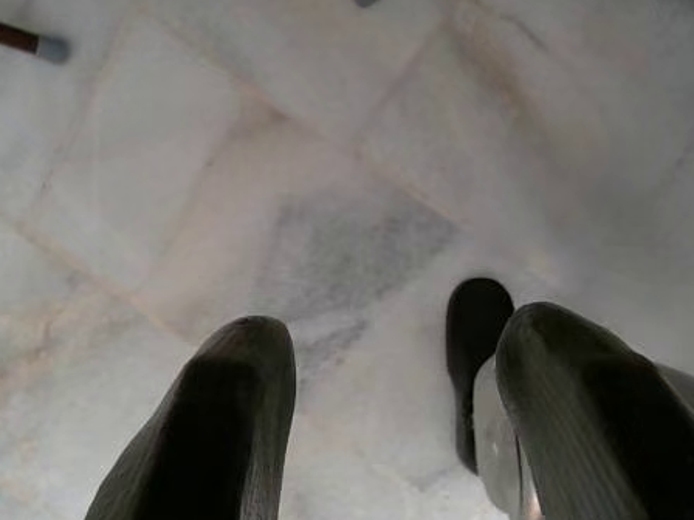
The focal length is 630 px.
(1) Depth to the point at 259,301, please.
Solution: 65cm
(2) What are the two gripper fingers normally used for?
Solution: They are used for grasping and holding objects.
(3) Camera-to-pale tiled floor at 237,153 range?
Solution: 66cm
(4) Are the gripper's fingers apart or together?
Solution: Apart, with a wide gap.
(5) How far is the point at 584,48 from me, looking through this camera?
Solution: 65cm
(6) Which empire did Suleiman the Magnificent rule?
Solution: Suleiman the Magnificent ruled the Ottoman Empire.
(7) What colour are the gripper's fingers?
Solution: The gripper's fingers are dark grey to black.
